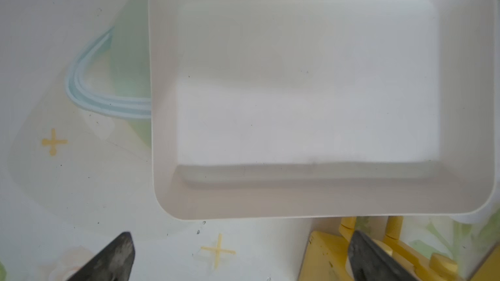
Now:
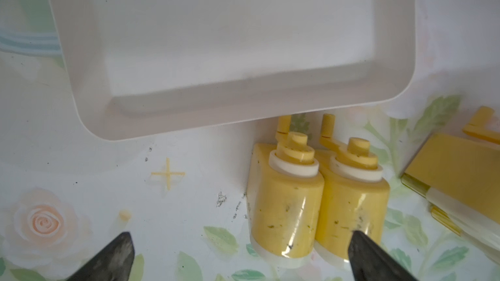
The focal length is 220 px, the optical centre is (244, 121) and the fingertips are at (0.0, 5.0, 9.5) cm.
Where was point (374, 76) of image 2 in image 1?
[440, 178]
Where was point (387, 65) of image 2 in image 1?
[457, 171]
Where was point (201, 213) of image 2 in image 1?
out of view
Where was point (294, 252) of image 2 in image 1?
out of view
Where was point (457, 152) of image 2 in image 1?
out of view
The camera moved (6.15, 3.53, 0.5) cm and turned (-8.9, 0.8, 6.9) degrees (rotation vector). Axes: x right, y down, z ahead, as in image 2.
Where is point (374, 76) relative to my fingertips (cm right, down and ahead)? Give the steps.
Same point in image 1: (440, 178)
Lens distortion: small
With the camera's turn undone = (440, 178) rotated by (8.9, -0.8, -6.9) degrees = (434, 120)
Shift in x = 434 - 374 = 60 px
Pixels from centre = 434 - 244 = 190 px
Depth = (focal length * move right - pixels from centre * move ahead) / shift = (220 * 6.15 - 190 * 0.5) / 60 = (1353 - 95) / 60 = 1258 / 60 = 21.0 cm
Right of the camera ≈ 12.4 cm
Down from the camera ≈ -4.0 cm
From the fingertips = (right, down, depth) - fingertips = (12.4, -4.0, 21.0) - (0.0, 5.0, 9.5) = (12.4, -9.0, 11.5) cm
If I closed now, would that point be between the fingertips? no
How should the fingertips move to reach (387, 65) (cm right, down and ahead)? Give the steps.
Same point in image 1: (457, 171)
Lens distortion: small
With the camera's turn undone = (457, 171) rotated by (8.9, -0.8, -6.9) degrees = (451, 111)
Shift in x = 451 - 387 = 64 px
Pixels from centre = 451 - 244 = 207 px
Depth = (focal length * move right - pixels from centre * move ahead) / shift = (220 * 6.15 - 207 * 0.5) / 64 = (1353 - 103.5) / 64 = 1249.5 / 64 = 19.5 cm
Right of the camera ≈ 12.8 cm
Down from the camera ≈ -4.6 cm
From the fingertips = (right, down, depth) - fingertips = (12.8, -4.6, 19.5) - (0.0, 5.0, 9.5) = (12.8, -9.6, 10.0) cm
If I closed now, would that point be between the fingertips? no
